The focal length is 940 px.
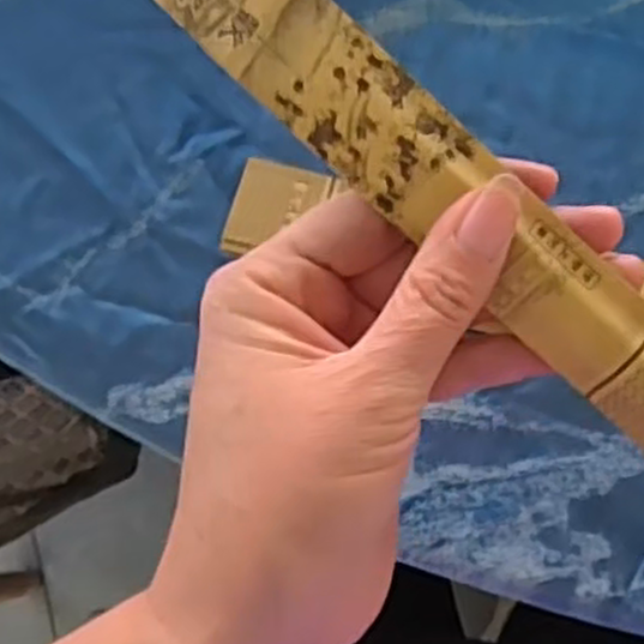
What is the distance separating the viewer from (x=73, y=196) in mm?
339

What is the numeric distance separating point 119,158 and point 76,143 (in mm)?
16

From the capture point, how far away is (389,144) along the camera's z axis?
0.224 meters

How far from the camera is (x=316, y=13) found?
0.226 metres

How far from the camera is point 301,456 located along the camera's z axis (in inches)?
8.20

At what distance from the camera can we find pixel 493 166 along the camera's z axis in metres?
0.221

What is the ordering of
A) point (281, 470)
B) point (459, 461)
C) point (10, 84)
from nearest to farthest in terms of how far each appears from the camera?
point (281, 470) < point (459, 461) < point (10, 84)

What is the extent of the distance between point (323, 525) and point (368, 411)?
0.087 ft

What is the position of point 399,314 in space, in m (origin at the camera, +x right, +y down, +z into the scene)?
(0.018, -0.002, 0.216)

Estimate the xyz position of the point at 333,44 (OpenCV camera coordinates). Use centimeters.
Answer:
(0.3, -6.7, 22.5)

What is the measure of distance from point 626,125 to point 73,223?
20.0 centimetres

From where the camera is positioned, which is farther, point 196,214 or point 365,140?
point 196,214

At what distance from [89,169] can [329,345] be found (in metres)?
0.153

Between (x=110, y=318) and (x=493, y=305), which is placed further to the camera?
(x=110, y=318)

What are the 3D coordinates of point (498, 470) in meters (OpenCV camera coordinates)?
(0.059, 0.049, 0.312)

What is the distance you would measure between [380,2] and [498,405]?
157 mm

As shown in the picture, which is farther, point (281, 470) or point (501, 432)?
point (501, 432)

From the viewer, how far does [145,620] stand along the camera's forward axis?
0.223 meters

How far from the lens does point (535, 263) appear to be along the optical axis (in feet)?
0.720

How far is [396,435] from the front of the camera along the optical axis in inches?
8.33

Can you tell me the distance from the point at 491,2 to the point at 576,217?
0.524ft

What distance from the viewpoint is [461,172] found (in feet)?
0.725

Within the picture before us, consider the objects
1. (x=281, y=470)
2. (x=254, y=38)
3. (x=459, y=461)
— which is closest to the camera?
(x=281, y=470)
